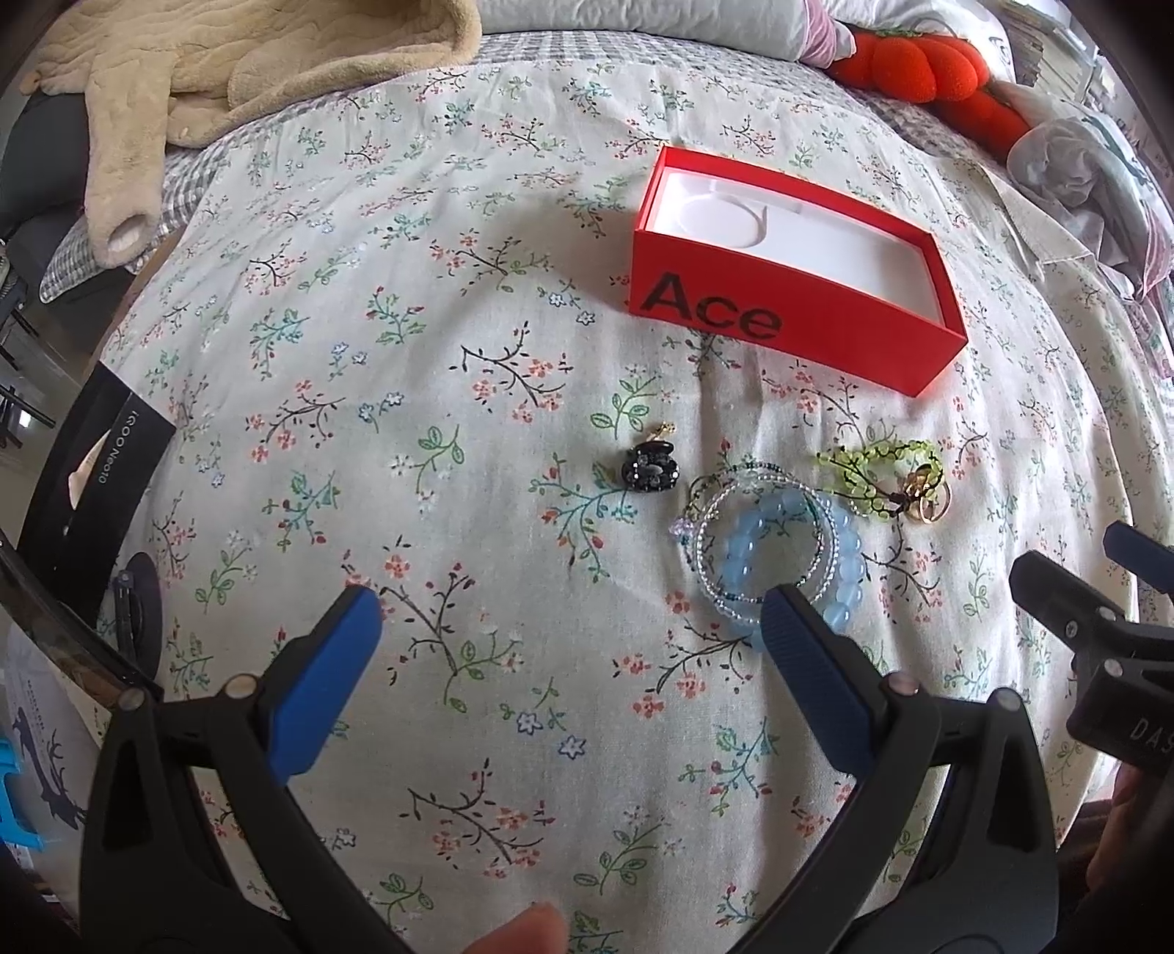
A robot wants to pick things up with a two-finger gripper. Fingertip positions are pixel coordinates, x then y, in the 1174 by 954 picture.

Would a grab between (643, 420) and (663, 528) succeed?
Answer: Yes

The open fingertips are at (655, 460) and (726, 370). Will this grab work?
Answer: No

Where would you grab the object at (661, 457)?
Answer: [[643, 432], [655, 514]]

